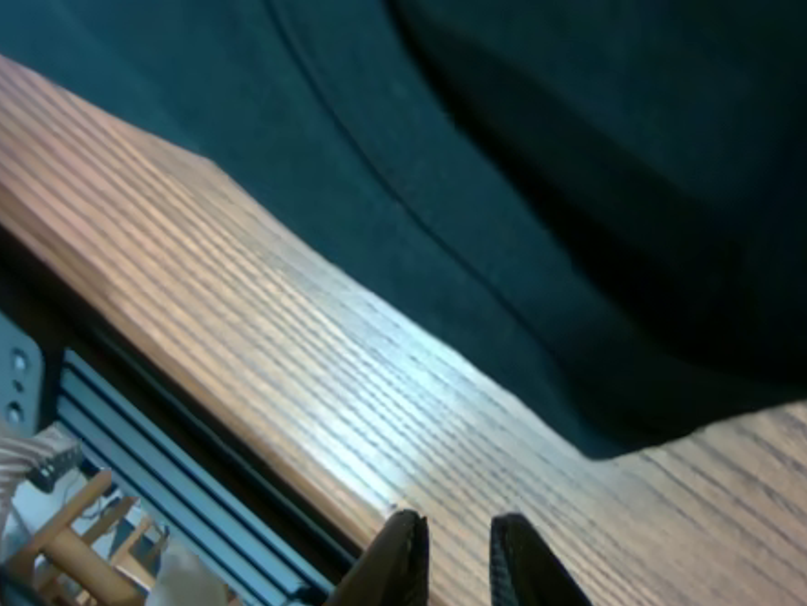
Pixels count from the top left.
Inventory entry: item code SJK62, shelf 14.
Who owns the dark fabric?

The photo can't show who owns it.

Can you tell how far the point located at 451,183 is from the camera? In millimeters, please. A rough figure will do. Use a full sentence.

Measured from the camera, the point located at 451,183 is 138 millimetres away.

Which vertical way does the arm shift, in its camera's picture, to aim straight at the point located at 451,183? Use a full sentence.

In the wrist camera frame, the gripper points at the point located at 451,183 by going up.

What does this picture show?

A dark piece of fabric lies on a wood-grain surface, with two dark gripper tips at the bottom edge and a metal rail and some wooden pieces in the lower left corner.

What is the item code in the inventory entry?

The item code is SJK62.

